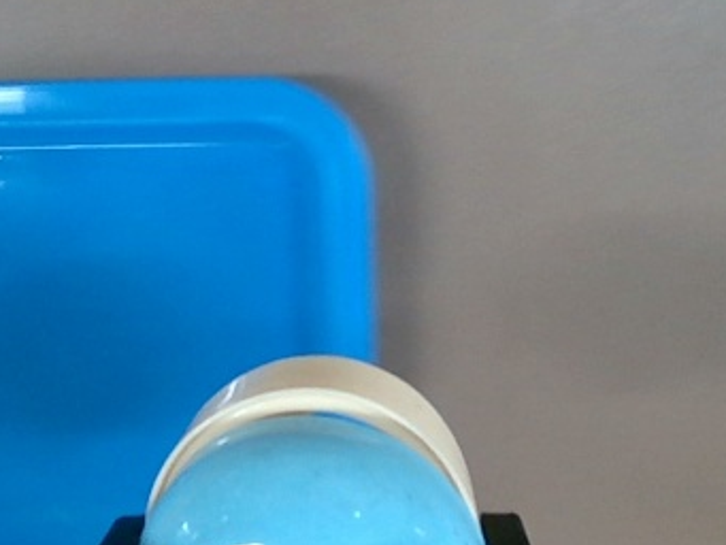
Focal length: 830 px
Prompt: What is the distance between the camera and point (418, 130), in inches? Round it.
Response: ~12 in

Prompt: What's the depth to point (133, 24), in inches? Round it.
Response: ~11 in

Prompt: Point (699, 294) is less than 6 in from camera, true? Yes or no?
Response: no

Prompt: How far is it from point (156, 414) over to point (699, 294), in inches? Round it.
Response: ~8 in

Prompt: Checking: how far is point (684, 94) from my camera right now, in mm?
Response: ~292 mm

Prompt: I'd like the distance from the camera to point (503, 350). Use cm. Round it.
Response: ~32 cm

